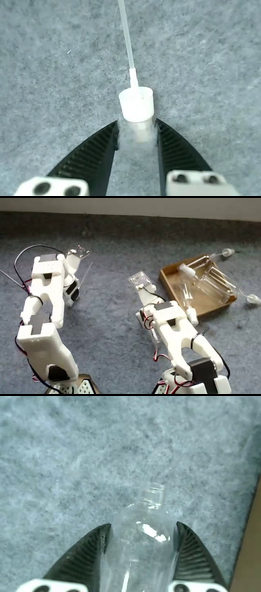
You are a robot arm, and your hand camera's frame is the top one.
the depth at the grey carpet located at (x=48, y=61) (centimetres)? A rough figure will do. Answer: Its depth is about 13 cm.
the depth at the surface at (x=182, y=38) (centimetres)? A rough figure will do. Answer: It's about 12 cm away.
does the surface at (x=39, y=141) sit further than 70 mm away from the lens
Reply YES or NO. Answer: YES
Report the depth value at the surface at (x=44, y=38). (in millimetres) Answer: Its depth is about 125 mm.
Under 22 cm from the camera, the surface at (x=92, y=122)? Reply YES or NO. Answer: YES
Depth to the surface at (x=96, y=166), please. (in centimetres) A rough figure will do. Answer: 9 cm.
